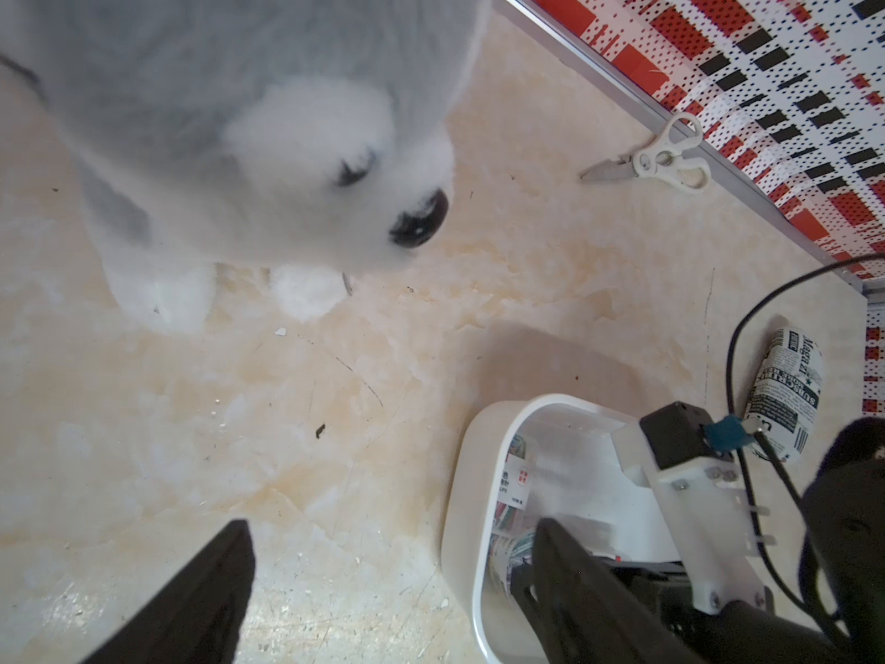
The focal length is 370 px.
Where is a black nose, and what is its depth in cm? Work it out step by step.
Pixel: (415, 227)
Endpoints: (393, 242), (448, 203)
Apparent span = √((448 - 393)² + (242 - 203)²) = 67 px
Physical span ≈ 2.0 cm
Distance = focal length · physical span / apparent span = 370 · 2.0 / 67 = 11.0 cm
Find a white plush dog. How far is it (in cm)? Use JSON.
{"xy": [253, 130], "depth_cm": 6.5}
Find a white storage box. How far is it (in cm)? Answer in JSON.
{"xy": [607, 510], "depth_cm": 32.9}
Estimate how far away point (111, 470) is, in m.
0.210
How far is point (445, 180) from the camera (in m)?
0.108
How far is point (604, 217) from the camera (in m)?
0.362
